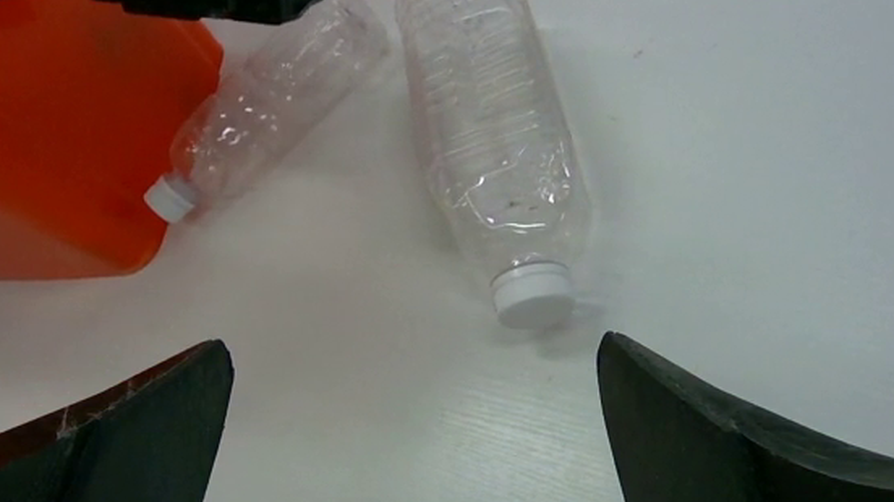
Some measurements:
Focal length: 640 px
> If the arm is centered on the larger bottle near column 488, row 119 and needs to be centered on the small bottle near column 263, row 102, does it move right or left in the camera view?
left
> Pushing the small bottle near column 263, row 102 leftward: does that bring it nearer the image centre?
no
> Because of the bin near column 28, row 119, which side of the frame is the risky lane, right or left?
left
